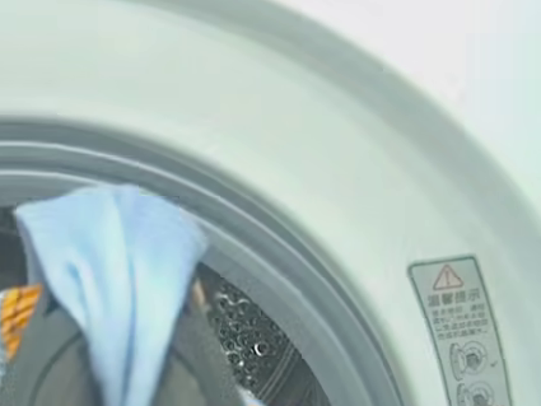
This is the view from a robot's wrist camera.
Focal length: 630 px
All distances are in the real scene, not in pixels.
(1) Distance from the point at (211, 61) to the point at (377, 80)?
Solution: About 6cm
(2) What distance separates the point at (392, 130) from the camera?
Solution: About 23cm
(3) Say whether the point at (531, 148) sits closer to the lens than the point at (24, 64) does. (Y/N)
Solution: N
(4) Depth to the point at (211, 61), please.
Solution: About 21cm
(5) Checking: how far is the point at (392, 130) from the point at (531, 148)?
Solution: About 4cm
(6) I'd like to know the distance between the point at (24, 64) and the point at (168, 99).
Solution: About 5cm
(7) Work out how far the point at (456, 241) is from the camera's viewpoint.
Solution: About 25cm
